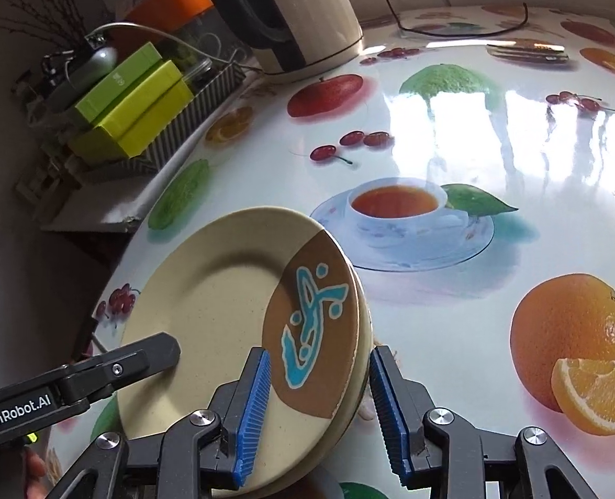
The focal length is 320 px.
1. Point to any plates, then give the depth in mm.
(222, 314), 157 millimetres
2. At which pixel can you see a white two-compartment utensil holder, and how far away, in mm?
No white two-compartment utensil holder in this image
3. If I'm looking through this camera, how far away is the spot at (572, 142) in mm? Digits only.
150
